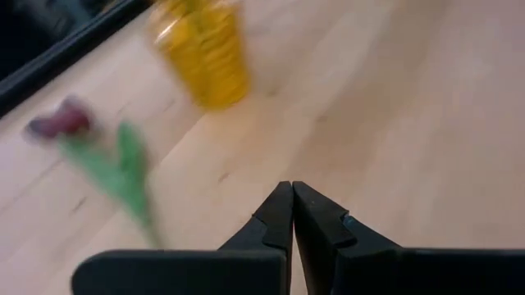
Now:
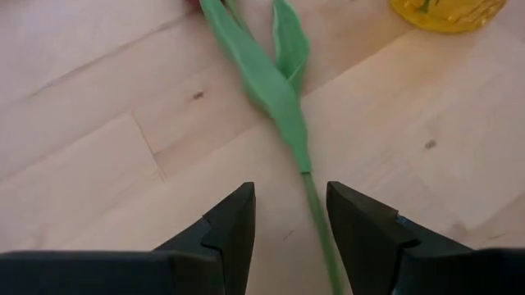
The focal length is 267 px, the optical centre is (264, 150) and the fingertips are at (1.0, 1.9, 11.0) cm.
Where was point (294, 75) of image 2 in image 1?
[134, 166]
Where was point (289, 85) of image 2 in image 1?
[128, 176]
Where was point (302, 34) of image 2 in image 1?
[137, 138]
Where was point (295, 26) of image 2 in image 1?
[132, 135]
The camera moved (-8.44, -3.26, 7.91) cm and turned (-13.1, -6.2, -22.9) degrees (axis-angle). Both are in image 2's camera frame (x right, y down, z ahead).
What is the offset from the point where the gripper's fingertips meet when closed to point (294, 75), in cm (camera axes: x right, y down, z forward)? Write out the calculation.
Same point in image 1: (134, 166)
Lens distortion: small
Without the rotation = (134, 166) rotated by (13.1, 6.2, 22.9) degrees = (180, 61)
Parallax in x = 180 − 294 = -114 px
Pixels from centre = 180 − 264 = -84 px
Depth = (focal length × move right − pixels from centre × move ahead) ÷ parallax = (267 × (-8.44) − (-84) × 7.91) ÷ (-114) = (-2253.48 − (-664.44)) ÷ (-114) = -1589.04 ÷ (-114) = 13.9 cm
Right of the camera = (x − centre x) × depth ÷ focal length = (294 − 264) × 13.9 ÷ 267 = 1.6 cm
Down from the camera = (y − centre y) × depth ÷ focal length = (75 − 150) × 13.9 ÷ 267 = -3.9 cm
From the fingertips = (right, down, depth) − fingertips = (1.6, -3.9, 13.9) − (1.0, 1.9, 11.0) = (0.6, -5.8, 2.9) cm
Between the fingers? no
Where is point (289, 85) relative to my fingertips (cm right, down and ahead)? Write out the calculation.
Same point in image 1: (128, 176)
Lens distortion: small
Without the rotation = (128, 176) rotated by (13.1, 6.2, 22.9) degrees = (172, 68)
Parallax in x = 172 − 289 = -117 px
Pixels from centre = 172 − 264 = -92 px
Depth = (focal length × move right − pixels from centre × move ahead) ÷ parallax = (267 × (-8.44) − (-92) × 7.91) ÷ (-117) = (-2253.48 − (-727.72)) ÷ (-117) = -1525.76 ÷ (-117) = 13.0 cm
Right of the camera = (x − centre x) × depth ÷ focal length = (289 − 264) × 13.0 ÷ 267 = 1.2 cm
Down from the camera = (y − centre y) × depth ÷ focal length = (85 − 150) × 13.0 ÷ 267 = -3.2 cm
From the fingertips = (right, down, depth) − fingertips = (1.2, -3.2, 13.0) − (1.0, 1.9, 11.0) = (0.2, -5.1, 2.0) cm
Between the fingers? no
